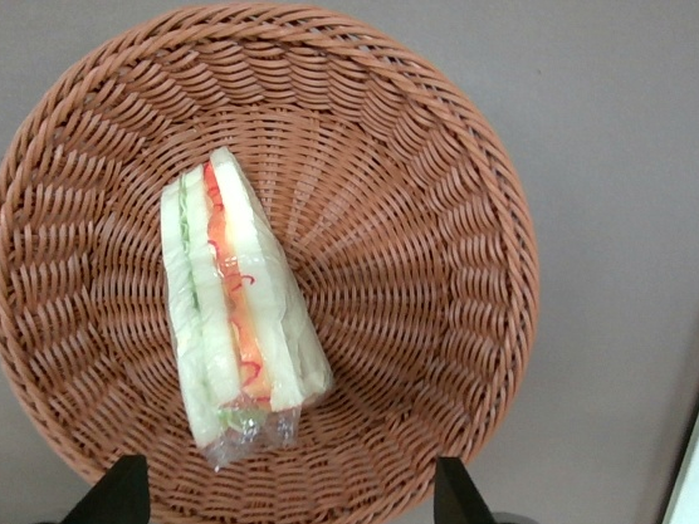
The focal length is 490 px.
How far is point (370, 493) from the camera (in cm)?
29.1
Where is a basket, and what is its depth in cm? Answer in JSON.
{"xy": [429, 251], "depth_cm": 29.0}
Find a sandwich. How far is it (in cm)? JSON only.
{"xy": [242, 303], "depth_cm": 20.9}
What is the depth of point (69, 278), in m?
0.286
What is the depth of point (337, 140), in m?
0.275
